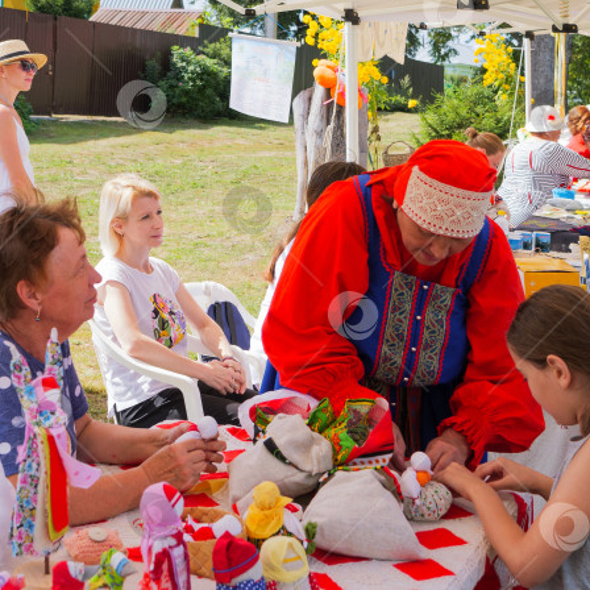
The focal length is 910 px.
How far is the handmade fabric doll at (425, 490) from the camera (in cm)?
198.0
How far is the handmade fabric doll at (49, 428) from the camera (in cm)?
158.0
